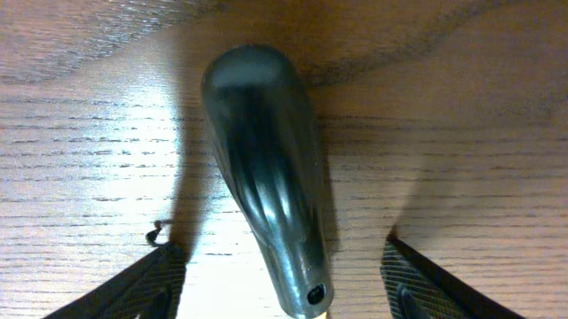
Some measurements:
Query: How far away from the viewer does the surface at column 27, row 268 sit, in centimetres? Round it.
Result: 10 cm
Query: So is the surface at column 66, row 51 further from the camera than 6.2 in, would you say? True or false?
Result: false
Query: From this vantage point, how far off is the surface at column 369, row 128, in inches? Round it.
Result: 3 in
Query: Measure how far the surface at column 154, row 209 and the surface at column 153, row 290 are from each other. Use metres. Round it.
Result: 0.02 m
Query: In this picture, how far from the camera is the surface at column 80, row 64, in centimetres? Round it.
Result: 7 cm
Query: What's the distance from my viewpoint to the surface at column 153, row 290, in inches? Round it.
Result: 3 in
